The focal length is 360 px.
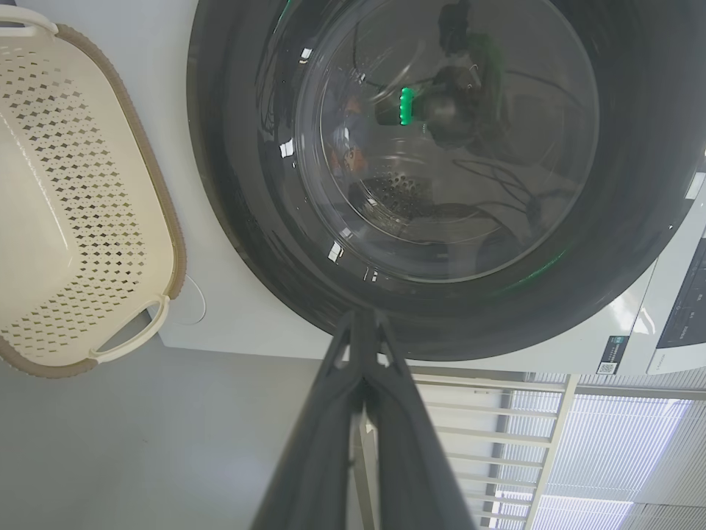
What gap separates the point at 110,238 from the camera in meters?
0.455

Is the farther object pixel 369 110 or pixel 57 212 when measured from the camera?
pixel 57 212

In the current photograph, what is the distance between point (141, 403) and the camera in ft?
1.888

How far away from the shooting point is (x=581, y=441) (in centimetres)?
72.6

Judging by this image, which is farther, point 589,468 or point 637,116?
point 589,468

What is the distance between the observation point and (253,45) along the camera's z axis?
312 millimetres

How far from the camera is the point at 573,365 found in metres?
0.443

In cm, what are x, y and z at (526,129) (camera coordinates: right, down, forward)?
(16.4, -12.9, 32.6)

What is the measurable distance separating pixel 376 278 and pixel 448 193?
122mm

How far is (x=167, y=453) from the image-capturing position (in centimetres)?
63.1

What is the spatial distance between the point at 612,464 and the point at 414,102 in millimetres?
880

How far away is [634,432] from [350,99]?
2.730 ft

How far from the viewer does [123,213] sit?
1.447 feet

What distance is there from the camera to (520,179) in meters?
0.345

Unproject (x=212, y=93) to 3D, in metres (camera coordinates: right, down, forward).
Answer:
(-0.130, -0.160, 0.333)

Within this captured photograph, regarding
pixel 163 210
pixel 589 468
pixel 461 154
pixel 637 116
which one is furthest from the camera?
pixel 589 468

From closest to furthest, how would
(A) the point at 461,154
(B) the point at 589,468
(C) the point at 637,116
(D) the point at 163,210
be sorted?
1. (C) the point at 637,116
2. (A) the point at 461,154
3. (D) the point at 163,210
4. (B) the point at 589,468

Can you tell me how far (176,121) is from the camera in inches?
15.40

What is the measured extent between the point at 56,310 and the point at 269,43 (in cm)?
36.9

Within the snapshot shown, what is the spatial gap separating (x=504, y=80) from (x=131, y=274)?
0.469m

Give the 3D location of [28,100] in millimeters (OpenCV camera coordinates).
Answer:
(-344, -174, 376)

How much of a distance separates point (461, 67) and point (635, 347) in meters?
0.385
